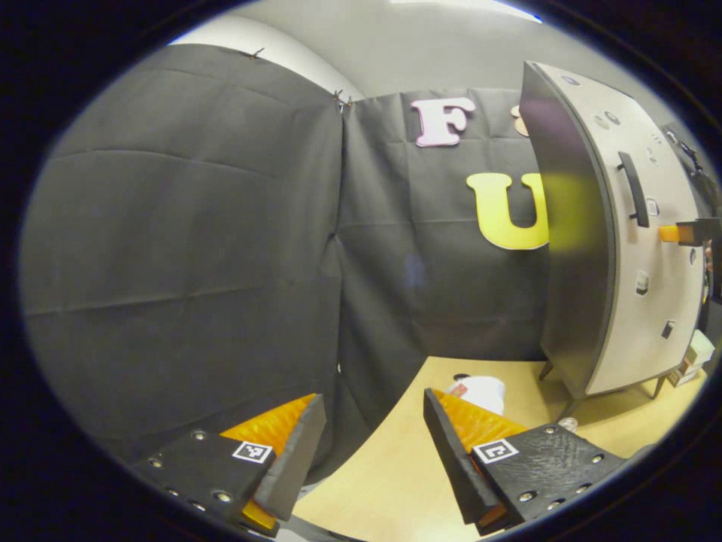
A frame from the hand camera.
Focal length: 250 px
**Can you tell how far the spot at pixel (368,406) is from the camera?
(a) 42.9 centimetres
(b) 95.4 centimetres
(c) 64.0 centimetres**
b

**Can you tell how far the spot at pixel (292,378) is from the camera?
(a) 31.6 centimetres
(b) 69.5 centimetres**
b

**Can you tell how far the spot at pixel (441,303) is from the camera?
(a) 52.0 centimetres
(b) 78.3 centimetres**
b

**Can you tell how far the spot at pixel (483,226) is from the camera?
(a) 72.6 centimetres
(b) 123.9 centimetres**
a

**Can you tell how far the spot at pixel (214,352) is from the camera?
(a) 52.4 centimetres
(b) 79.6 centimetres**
a

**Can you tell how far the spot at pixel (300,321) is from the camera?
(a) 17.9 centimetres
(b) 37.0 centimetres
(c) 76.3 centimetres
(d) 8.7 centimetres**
c

